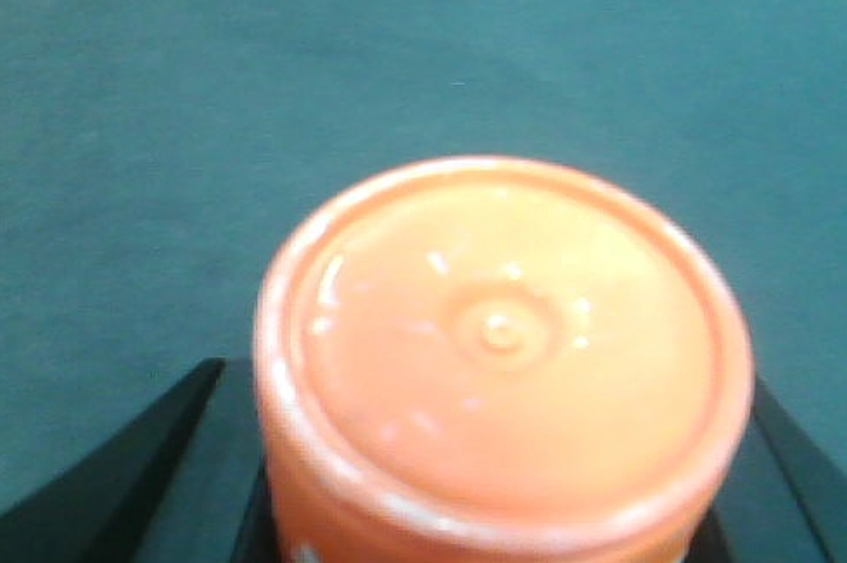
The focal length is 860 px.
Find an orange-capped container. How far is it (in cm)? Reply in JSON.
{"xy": [503, 360], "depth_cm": 8.3}
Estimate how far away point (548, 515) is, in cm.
7.2
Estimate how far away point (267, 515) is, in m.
0.092
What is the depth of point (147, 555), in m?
0.080
